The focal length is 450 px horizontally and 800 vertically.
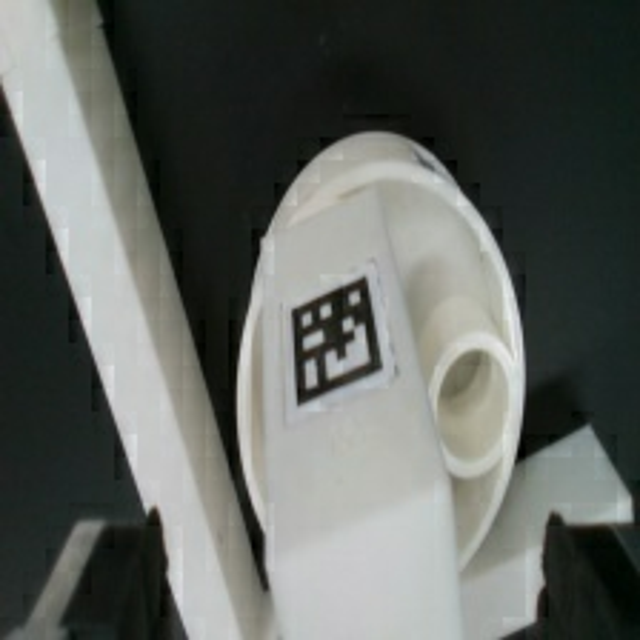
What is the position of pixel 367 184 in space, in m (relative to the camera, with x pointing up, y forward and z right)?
(0.023, 0.141, 0.013)

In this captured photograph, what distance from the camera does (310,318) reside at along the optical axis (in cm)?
11.1

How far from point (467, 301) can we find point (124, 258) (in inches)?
4.73

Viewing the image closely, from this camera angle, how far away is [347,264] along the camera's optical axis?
0.383 feet

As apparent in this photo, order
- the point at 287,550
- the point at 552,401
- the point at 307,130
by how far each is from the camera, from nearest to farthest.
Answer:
the point at 287,550 → the point at 307,130 → the point at 552,401

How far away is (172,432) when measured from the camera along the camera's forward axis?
16.2 centimetres

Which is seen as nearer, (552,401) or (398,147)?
(398,147)

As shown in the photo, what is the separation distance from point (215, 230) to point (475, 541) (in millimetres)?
120

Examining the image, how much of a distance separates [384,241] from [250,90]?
0.245 ft

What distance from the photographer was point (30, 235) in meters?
0.18

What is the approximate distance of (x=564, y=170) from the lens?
0.17m

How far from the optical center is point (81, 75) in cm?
14.3

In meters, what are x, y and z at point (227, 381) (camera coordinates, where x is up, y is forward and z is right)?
(-0.016, 0.190, -0.041)

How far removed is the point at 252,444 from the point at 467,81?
10.7 centimetres

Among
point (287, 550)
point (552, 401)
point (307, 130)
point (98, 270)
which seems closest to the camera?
point (287, 550)

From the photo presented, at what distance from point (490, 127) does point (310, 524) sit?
4.86 inches

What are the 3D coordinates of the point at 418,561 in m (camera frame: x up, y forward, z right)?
(-0.026, 0.083, 0.017)

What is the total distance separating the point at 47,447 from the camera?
197mm

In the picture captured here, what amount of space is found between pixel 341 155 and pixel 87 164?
3.24 inches

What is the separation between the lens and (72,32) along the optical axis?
0.14 m

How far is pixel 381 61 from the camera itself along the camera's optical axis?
0.16 metres

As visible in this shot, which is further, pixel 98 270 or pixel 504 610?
pixel 504 610
